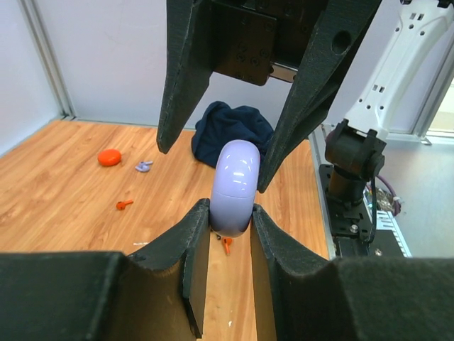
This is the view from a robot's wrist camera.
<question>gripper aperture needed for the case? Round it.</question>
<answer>The physical width of the case comes out to 2 cm.</answer>
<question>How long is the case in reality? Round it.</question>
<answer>The maximum extent of the case is roughly 5 cm.</answer>
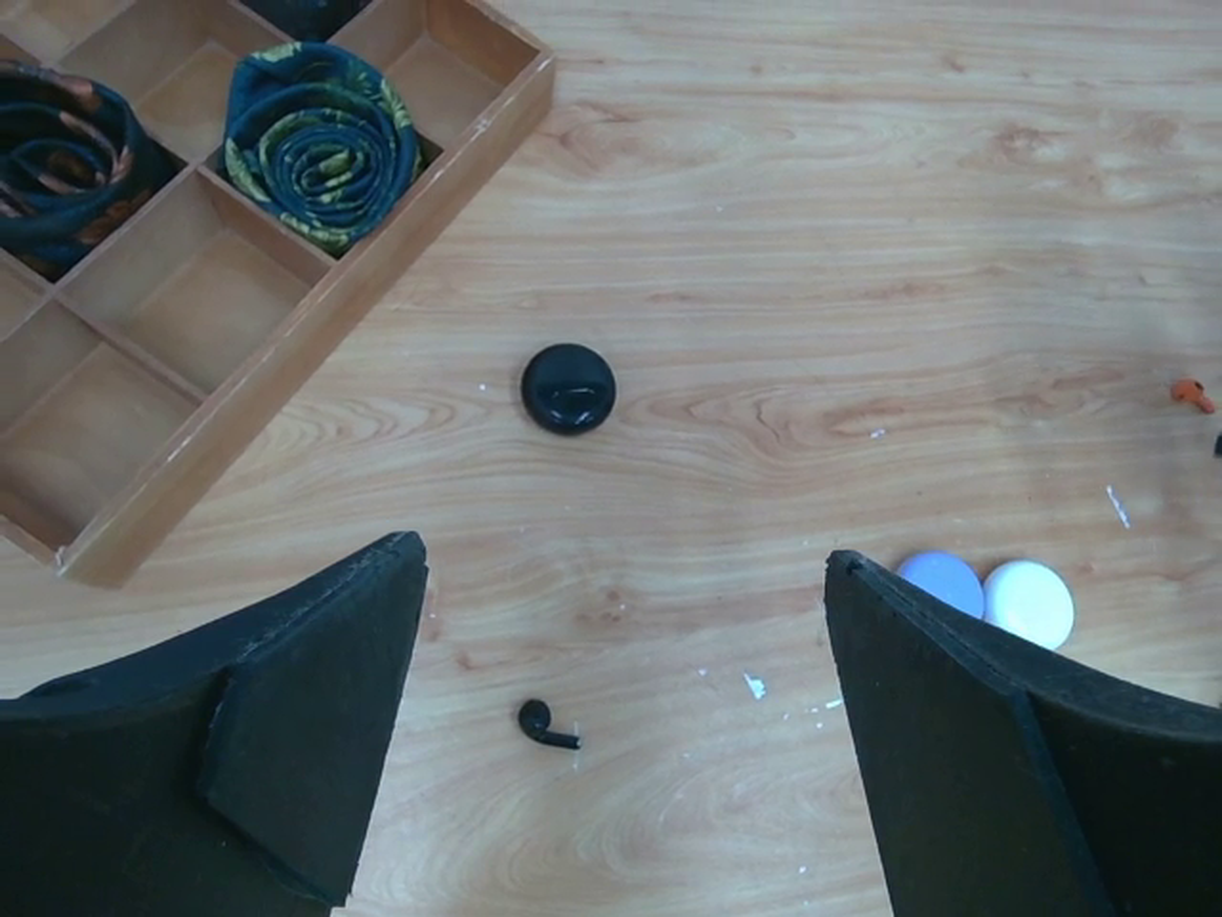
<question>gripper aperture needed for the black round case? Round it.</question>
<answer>The physical width of the black round case comes out to 5 cm.</answer>
